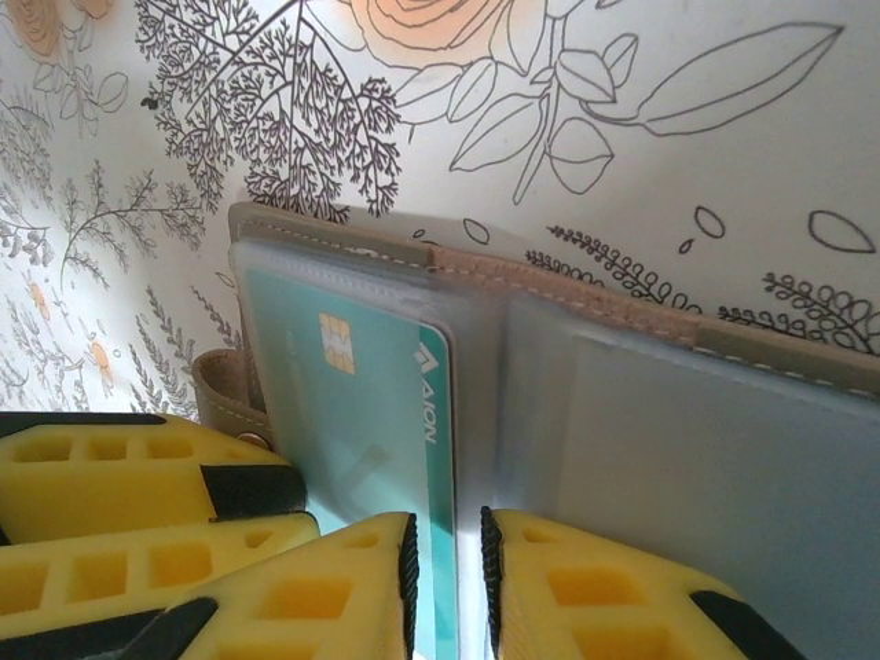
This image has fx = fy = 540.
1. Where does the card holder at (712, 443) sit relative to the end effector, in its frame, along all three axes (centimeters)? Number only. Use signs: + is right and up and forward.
[3.2, 3.1, -1.5]
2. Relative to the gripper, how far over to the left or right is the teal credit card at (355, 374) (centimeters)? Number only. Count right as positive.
-1.8
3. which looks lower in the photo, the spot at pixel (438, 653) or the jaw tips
the spot at pixel (438, 653)
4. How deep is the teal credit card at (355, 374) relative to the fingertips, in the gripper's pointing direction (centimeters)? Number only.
1.9
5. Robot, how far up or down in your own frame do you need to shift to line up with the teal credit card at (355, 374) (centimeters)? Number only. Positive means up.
2.1
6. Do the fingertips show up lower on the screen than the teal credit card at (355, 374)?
yes
